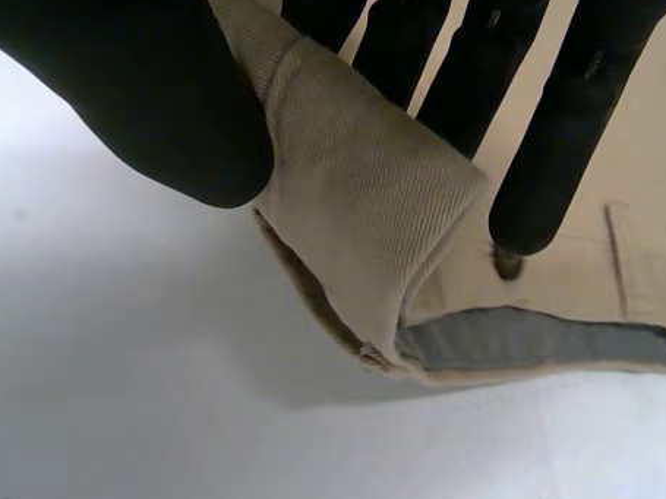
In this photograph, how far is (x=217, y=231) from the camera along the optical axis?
18.9 centimetres

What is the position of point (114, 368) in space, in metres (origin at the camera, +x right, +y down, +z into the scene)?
(-0.062, 0.034, 0.165)

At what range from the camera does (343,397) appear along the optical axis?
0.194 metres

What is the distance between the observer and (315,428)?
186 millimetres

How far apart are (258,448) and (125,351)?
1.94 inches

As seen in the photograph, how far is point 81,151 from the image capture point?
0.174m

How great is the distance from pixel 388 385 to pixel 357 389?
0.012m

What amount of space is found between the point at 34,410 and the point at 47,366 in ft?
0.038

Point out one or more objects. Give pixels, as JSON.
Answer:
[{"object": "shorts", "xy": [363, 195]}]

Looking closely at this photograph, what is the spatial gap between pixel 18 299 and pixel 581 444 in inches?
8.42

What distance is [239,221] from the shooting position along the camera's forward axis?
19.3cm

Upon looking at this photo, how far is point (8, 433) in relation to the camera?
15.1 centimetres

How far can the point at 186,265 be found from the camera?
18.2 cm

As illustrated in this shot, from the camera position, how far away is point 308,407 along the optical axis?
0.614 feet

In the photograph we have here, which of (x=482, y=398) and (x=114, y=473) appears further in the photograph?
(x=482, y=398)

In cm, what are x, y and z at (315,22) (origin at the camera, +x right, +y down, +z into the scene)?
(-0.4, -5.6, 14.1)

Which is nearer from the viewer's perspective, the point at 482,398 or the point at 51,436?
the point at 51,436
